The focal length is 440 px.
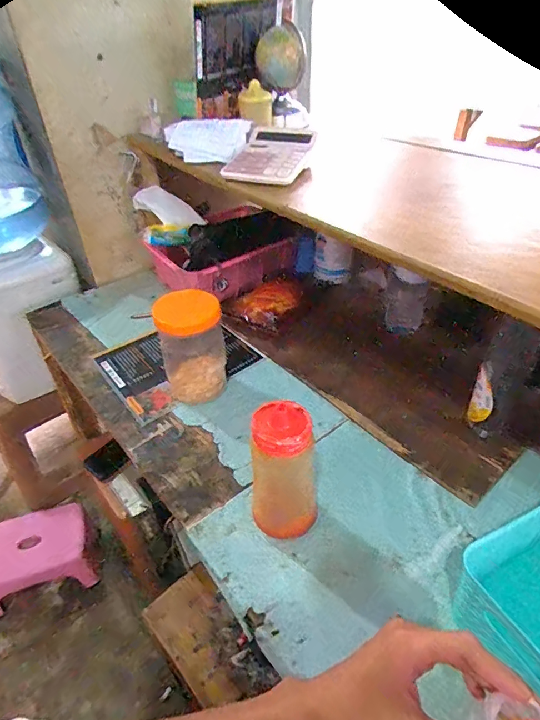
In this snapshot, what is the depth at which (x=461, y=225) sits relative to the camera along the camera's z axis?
2.457 m

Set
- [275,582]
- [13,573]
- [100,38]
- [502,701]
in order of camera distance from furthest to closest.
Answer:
[13,573] → [100,38] → [275,582] → [502,701]

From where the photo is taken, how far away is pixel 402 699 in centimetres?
28.6

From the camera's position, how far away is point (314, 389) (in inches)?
28.65

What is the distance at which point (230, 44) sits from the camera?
0.844 metres

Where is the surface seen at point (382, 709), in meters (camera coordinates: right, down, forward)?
(0.074, 0.229, 0.288)

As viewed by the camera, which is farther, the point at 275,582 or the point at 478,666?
the point at 275,582

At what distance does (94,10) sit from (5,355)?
3.329ft

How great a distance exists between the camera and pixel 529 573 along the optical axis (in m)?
0.480

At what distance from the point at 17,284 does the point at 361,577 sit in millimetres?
988

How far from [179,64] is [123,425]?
29.91 inches

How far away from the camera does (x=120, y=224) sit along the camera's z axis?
117.7 centimetres

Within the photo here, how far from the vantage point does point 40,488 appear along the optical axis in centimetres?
137.9

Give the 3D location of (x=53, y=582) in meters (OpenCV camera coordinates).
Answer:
(-0.591, 0.607, 1.200)

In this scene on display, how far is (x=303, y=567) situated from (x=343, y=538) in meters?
0.060

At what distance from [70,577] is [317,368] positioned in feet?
3.157

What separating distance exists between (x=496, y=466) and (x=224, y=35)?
0.876 meters

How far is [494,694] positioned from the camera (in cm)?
28.3

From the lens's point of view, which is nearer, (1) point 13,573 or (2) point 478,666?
(2) point 478,666

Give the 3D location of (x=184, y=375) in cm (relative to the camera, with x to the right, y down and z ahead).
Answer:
(-14.3, 2.6, 73.2)

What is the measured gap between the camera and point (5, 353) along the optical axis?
4.282ft

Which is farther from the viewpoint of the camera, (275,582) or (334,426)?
(334,426)

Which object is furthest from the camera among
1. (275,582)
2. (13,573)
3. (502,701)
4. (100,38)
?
(13,573)
